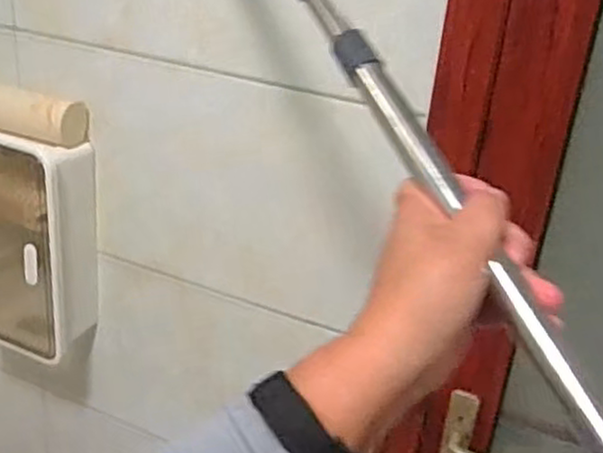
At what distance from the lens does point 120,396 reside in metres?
1.159

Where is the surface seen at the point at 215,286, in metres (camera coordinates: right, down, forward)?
(-0.118, 0.083, 0.979)

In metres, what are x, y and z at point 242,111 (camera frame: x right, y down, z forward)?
(-0.071, -0.140, 0.861)

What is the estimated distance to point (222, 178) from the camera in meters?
0.906

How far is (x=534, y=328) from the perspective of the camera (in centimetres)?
34.8

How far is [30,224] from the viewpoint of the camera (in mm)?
961

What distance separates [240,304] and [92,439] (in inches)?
18.36

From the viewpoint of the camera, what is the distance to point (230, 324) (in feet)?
3.251

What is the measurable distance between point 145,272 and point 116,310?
0.348ft

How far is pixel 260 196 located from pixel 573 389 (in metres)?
0.600

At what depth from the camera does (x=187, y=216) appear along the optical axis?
0.958 m

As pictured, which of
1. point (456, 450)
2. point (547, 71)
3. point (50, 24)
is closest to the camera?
point (547, 71)

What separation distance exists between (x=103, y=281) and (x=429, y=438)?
0.537m

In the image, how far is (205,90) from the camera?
870 mm

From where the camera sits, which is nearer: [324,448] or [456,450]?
[324,448]

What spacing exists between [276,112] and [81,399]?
2.140 ft

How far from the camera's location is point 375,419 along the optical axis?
34.1cm

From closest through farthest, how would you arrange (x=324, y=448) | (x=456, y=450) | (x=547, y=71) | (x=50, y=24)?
(x=324, y=448)
(x=547, y=71)
(x=456, y=450)
(x=50, y=24)

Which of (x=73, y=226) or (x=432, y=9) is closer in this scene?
(x=432, y=9)

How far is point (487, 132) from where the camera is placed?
2.396 feet

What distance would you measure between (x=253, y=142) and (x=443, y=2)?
0.288 m

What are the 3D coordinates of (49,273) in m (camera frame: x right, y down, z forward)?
(-0.347, 0.065, 0.978)

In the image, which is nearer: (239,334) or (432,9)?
(432,9)
